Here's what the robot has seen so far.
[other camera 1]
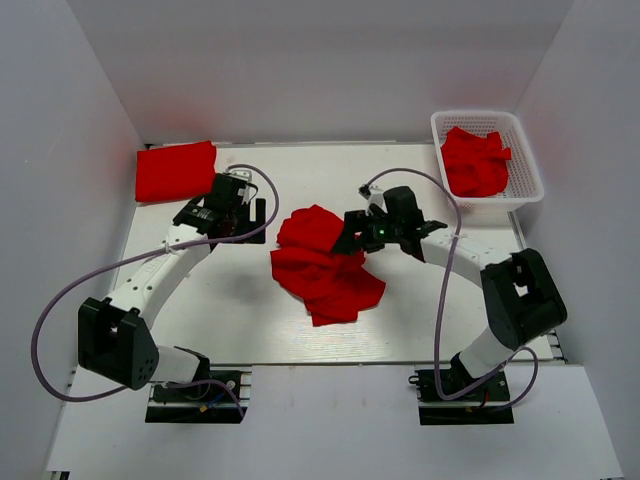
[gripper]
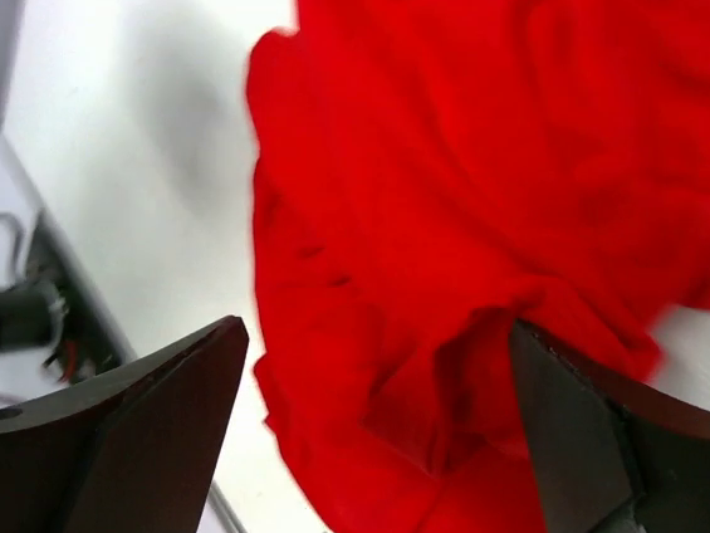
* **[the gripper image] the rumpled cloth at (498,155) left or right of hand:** right
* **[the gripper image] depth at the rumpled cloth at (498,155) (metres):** 0.201
